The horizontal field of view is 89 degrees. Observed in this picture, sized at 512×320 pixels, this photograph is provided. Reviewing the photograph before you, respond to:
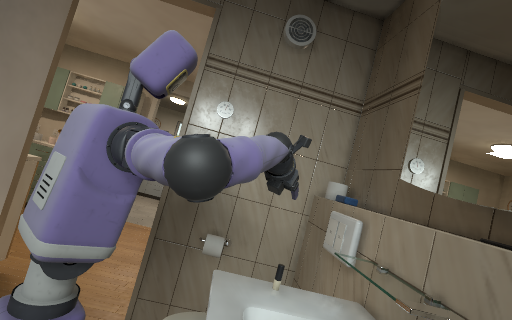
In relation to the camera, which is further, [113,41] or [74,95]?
[74,95]

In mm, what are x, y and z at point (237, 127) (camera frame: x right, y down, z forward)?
(-108, -189, 1519)

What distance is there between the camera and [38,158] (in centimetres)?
191.1

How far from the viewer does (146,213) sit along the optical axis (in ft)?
15.327

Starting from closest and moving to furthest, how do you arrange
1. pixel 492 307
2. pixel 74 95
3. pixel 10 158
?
pixel 492 307 → pixel 10 158 → pixel 74 95

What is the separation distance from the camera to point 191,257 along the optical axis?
1460 millimetres

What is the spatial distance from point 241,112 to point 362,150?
0.720 metres

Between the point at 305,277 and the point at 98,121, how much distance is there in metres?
1.219

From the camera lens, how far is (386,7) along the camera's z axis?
153.6 centimetres

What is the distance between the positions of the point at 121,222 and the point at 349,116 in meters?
1.403

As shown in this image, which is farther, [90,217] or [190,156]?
[90,217]

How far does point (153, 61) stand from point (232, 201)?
3.347ft

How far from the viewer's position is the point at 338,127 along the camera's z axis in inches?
62.38

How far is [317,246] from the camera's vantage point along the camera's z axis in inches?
51.41

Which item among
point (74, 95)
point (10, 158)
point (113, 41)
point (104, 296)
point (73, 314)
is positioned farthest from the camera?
point (74, 95)

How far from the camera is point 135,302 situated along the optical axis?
1411 mm

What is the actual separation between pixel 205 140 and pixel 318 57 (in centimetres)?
148.7

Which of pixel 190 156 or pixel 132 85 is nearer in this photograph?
pixel 190 156

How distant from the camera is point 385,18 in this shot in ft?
5.330

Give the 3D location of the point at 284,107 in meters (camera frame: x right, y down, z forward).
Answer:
(0.170, -0.313, 1.554)

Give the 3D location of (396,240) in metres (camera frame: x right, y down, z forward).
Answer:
(0.415, 0.238, 0.768)

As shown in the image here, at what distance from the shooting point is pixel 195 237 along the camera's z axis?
146.7 cm

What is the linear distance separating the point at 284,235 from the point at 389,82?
3.332 feet
